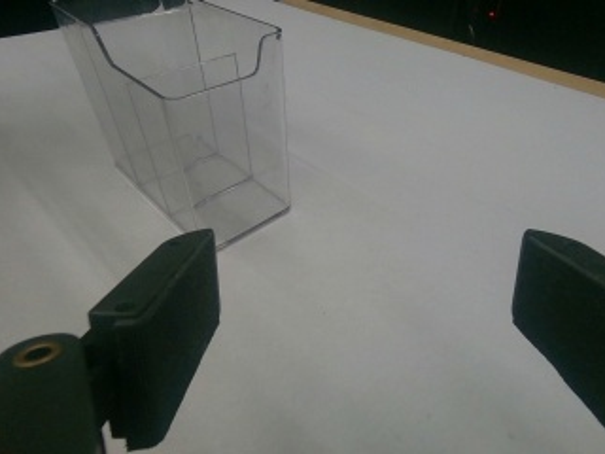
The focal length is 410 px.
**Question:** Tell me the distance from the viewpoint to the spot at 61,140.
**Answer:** 31.6 centimetres

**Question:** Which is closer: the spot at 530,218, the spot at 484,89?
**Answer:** the spot at 530,218

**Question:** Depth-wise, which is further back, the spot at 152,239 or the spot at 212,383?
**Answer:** the spot at 152,239

